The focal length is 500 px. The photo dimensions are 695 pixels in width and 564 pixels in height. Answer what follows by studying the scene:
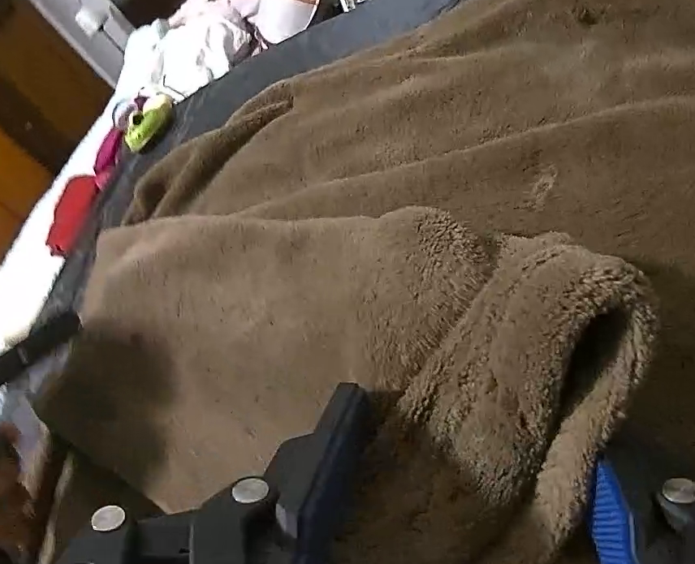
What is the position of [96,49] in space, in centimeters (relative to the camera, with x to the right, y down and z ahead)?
(-204.6, -170.0, 321.9)

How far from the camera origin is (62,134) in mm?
3669

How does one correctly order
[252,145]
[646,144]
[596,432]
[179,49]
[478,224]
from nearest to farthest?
[596,432] → [646,144] → [478,224] → [252,145] → [179,49]

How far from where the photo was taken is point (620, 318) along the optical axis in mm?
89

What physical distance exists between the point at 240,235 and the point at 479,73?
0.460ft

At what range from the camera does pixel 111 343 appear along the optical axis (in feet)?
0.86

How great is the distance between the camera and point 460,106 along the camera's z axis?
0.23 m

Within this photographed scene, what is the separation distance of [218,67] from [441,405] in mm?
1454

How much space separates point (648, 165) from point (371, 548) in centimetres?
13.9

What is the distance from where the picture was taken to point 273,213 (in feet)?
0.84

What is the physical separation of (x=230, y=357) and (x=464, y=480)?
12.6 centimetres

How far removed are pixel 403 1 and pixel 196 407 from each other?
363mm

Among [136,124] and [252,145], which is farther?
[136,124]

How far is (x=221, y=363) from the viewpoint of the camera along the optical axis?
203 millimetres

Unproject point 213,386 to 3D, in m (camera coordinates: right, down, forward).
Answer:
(-0.057, 0.043, 0.203)

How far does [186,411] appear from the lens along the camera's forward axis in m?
0.21

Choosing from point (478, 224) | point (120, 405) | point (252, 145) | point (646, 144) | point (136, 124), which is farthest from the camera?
point (136, 124)

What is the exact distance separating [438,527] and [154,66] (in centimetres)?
170.7

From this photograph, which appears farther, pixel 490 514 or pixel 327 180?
pixel 327 180

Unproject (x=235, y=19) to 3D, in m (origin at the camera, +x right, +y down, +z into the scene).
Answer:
(-0.379, -0.780, 1.352)

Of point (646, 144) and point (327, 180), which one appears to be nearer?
point (646, 144)

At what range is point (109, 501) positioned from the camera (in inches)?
9.80

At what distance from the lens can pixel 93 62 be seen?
3.53m
